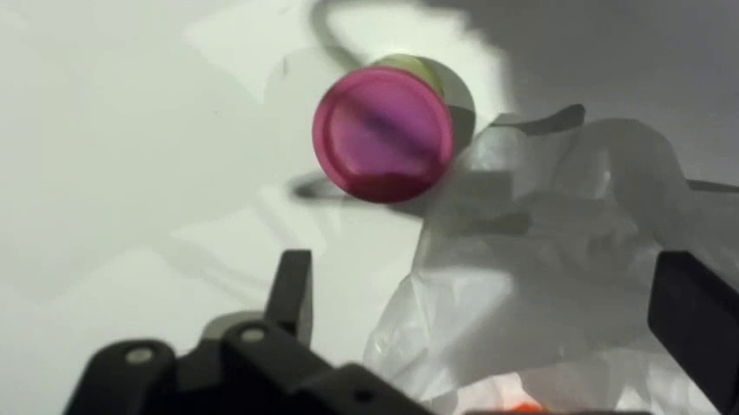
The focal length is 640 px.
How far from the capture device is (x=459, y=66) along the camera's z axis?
264 mm

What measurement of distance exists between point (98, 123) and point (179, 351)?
5.37 inches

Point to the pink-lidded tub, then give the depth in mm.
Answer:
(382, 134), 228 mm

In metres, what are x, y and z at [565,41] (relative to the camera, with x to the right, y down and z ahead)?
(0.078, -0.067, 0.253)

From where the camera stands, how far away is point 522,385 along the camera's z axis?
12.69 inches

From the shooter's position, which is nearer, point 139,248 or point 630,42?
point 630,42

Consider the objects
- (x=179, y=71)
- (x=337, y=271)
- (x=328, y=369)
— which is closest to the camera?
(x=328, y=369)

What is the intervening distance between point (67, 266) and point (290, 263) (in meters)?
0.26

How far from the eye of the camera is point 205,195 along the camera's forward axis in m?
0.32

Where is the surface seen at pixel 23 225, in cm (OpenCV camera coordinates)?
(-18.7, 1.0, 34.5)

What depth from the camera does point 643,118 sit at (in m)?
0.26

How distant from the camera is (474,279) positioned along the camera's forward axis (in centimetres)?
24.3

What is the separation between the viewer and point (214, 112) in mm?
294

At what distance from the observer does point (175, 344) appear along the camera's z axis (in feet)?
1.19

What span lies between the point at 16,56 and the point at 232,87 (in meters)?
0.11

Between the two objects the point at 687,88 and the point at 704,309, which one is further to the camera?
the point at 687,88

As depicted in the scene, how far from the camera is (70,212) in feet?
1.10

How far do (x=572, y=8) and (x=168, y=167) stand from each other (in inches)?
7.81
